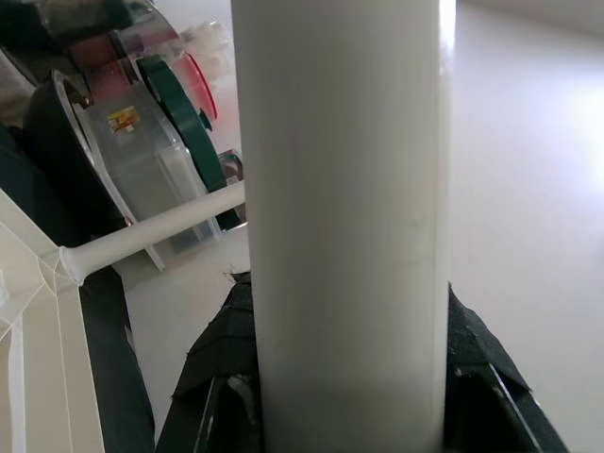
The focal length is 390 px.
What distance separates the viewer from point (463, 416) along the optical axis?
0.06m

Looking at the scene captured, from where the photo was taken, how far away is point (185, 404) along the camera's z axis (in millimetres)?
60

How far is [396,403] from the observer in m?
0.06

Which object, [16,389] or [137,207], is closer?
[16,389]

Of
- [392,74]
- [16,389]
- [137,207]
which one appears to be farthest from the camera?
[137,207]

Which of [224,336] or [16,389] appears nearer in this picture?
[224,336]

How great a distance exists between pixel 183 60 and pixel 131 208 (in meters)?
0.33

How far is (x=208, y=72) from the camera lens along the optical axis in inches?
35.40

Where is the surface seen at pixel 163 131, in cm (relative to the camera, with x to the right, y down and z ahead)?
(-23.4, -16.3, 63.3)

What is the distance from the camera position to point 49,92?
63.3 centimetres

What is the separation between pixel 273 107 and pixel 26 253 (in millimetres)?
414

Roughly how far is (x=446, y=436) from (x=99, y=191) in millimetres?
670

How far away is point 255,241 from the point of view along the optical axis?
0.202ft

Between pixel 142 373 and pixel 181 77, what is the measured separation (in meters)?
0.55

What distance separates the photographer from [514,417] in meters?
0.06

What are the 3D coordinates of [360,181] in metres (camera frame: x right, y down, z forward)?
(0.008, -0.007, 0.055)

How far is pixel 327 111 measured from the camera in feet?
0.18

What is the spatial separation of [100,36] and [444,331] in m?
1.04

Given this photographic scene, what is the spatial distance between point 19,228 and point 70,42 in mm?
685

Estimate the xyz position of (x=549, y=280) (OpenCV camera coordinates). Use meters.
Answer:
(0.372, 0.076, 0.579)

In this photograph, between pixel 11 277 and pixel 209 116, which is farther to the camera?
pixel 209 116

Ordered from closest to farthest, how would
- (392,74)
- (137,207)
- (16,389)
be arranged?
1. (392,74)
2. (16,389)
3. (137,207)

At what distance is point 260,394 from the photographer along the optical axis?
0.06 m
